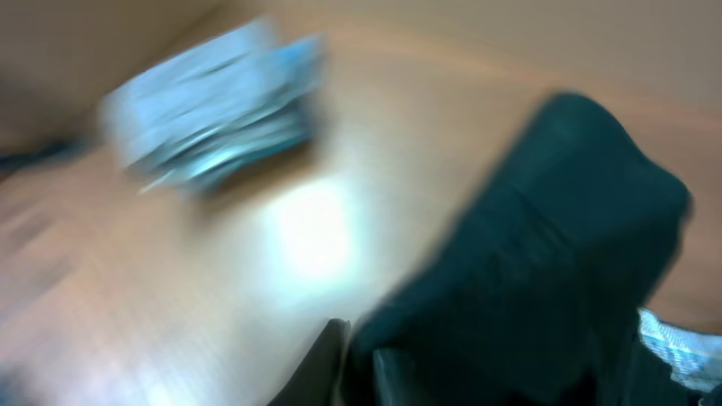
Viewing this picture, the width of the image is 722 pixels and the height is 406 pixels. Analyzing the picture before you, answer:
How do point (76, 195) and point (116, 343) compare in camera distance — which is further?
point (76, 195)

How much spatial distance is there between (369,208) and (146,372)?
31.7cm

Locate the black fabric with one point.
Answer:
[543, 248]

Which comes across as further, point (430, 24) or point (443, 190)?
point (430, 24)

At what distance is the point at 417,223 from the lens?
0.42 metres

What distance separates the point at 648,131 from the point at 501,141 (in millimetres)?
155

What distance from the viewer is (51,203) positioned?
0.61m

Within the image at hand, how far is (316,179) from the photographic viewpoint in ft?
1.61

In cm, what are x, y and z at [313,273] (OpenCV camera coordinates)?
(-5.1, 8.3, 42.2)

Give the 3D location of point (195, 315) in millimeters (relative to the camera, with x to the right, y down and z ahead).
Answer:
(-192, 135, 432)

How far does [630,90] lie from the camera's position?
440 millimetres

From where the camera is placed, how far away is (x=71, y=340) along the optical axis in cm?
45.9

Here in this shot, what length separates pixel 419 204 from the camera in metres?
0.43

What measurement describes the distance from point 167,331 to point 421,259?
0.31 metres

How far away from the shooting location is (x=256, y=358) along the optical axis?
38.8cm

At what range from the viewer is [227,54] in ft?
1.65

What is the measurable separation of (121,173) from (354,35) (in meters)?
0.46

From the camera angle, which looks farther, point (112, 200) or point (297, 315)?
point (112, 200)
